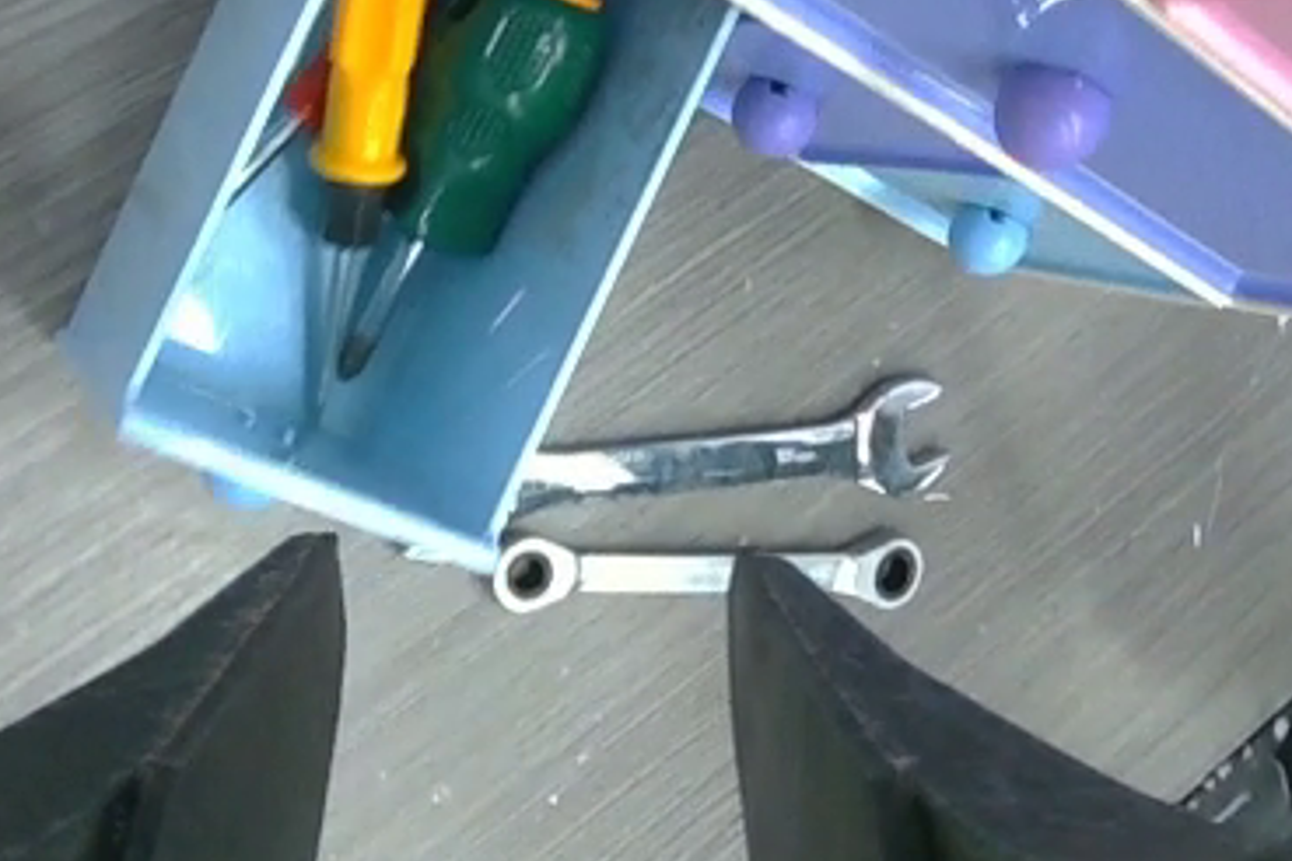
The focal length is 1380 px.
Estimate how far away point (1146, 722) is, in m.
0.478
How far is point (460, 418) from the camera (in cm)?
27.9
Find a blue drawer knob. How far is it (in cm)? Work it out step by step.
Position in the image: (1052, 110)
Endpoints: (997, 108), (1103, 129)
Size in the image = sqrt((1103 - 997)^2 + (129 - 108)^2) = 108 px
True size ≈ 1.8 cm
Depth = focal length * true size / size in the image = 1380 * 1.8 / 108 = 23.0 cm
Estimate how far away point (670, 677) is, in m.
0.374
